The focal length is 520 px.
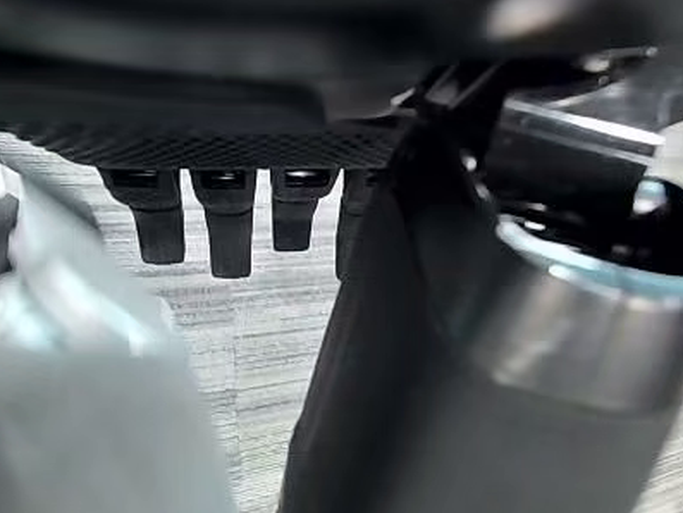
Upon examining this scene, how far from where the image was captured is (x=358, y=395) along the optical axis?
2.61 inches

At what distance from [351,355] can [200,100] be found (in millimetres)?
37

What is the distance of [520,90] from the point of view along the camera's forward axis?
0.06 metres

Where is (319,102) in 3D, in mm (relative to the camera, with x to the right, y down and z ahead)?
(-3, -19, 64)

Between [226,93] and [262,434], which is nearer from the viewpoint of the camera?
[226,93]

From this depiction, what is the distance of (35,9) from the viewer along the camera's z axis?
49 millimetres

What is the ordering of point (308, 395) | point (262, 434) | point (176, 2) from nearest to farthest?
1. point (176, 2)
2. point (308, 395)
3. point (262, 434)

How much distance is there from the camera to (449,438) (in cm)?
5.9

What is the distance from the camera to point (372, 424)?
0.212 ft

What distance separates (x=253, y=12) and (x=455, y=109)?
0.086ft

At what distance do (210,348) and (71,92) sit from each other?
59.1 centimetres

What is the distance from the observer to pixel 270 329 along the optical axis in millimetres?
653

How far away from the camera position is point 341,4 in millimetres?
52

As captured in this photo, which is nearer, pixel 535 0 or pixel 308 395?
pixel 535 0

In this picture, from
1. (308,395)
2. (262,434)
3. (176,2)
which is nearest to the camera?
(176,2)

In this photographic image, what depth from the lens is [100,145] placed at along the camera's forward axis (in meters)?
0.08

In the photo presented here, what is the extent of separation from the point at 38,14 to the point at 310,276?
0.62 metres

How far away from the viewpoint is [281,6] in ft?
0.17

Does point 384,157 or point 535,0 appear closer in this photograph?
point 535,0

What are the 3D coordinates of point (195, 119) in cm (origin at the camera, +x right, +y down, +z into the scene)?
(-2.0, -1.9, 6.8)

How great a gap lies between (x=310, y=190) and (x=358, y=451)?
0.08 meters

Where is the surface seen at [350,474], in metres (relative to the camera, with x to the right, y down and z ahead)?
(0.001, 0.027, 0.068)
